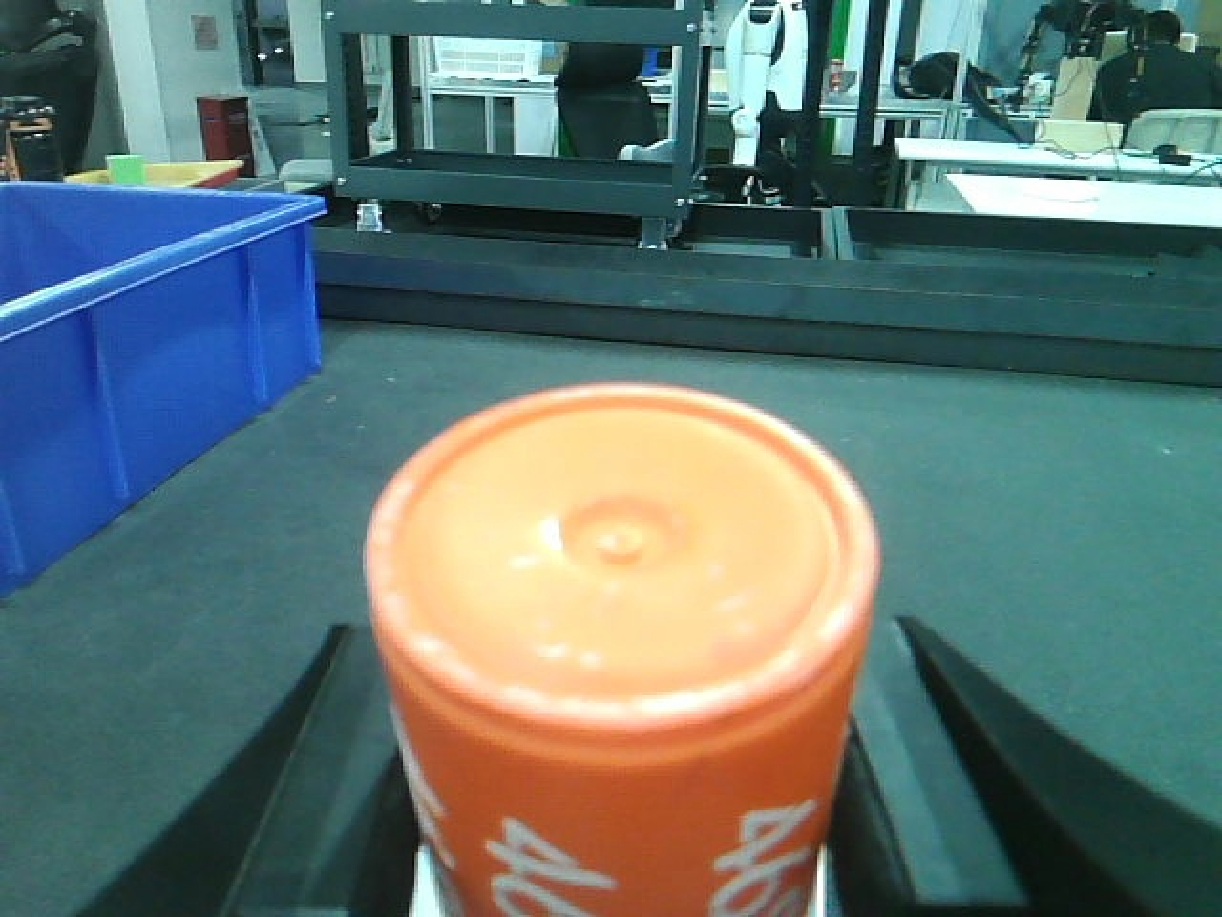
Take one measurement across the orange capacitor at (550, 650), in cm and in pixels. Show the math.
Physical size ≈ 4.4 cm
Opposite edges: (379, 650), (865, 650)
Size in the image = 865 − 379 = 486 px
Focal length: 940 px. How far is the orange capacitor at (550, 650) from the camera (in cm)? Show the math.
Distance from the camera = focal length × physical size / size in the image = 940 × 4.4 / 486 = 8.5 cm
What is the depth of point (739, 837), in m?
0.086
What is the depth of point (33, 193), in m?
0.930
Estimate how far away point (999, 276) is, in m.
1.030
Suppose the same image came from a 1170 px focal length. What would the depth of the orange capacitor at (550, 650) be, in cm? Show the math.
Distance from the camera = focal length × physical size / size in the image = 1170 × 4.4 / 486 = 10.6 cm
